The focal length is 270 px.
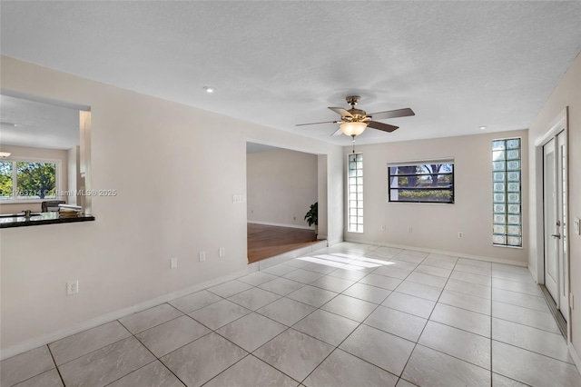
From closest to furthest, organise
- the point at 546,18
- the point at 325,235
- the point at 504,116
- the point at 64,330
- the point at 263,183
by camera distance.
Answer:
the point at 546,18
the point at 64,330
the point at 504,116
the point at 325,235
the point at 263,183

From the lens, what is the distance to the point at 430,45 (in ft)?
6.73

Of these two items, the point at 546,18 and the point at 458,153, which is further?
the point at 458,153

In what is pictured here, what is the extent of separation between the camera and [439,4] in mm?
1591

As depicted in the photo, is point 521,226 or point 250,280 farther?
point 521,226

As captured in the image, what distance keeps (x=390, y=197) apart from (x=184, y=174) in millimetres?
4744

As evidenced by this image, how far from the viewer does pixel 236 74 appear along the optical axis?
2.57 m

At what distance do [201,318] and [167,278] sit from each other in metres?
0.79

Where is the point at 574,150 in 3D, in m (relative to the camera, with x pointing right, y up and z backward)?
(2.45, 0.37, -2.29)

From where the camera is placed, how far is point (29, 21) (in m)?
1.77

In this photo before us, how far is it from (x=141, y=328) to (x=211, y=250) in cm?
134

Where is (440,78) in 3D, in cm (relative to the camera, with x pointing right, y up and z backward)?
(151, 116, -268)

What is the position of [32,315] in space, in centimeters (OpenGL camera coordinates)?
(-233, -110, -240)

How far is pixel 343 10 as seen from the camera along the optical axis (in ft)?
5.42

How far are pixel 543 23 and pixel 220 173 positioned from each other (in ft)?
11.9

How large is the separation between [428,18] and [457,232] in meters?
5.00

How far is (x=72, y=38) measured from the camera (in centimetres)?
197

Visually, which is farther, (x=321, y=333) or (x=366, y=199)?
(x=366, y=199)

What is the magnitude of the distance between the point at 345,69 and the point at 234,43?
103cm

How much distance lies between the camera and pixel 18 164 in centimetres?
690

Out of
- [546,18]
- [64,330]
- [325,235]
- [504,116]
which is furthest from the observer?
[325,235]

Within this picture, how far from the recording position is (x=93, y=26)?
71.6 inches

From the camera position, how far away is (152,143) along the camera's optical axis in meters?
3.22
